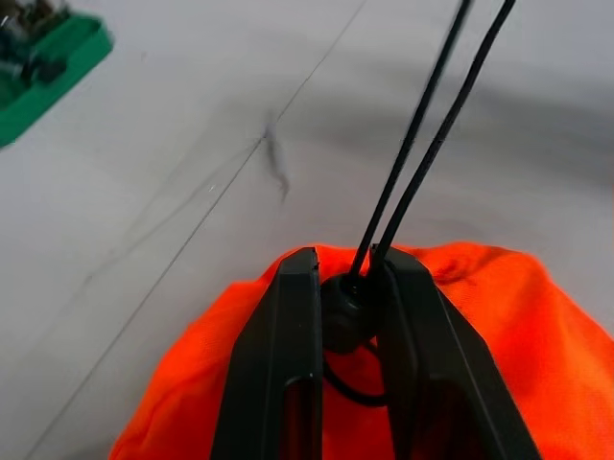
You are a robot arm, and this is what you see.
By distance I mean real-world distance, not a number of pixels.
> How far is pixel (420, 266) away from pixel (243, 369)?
~4.3 centimeters.
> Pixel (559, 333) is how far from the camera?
~9.9 centimeters.
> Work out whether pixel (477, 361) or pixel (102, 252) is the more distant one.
Pixel (102, 252).
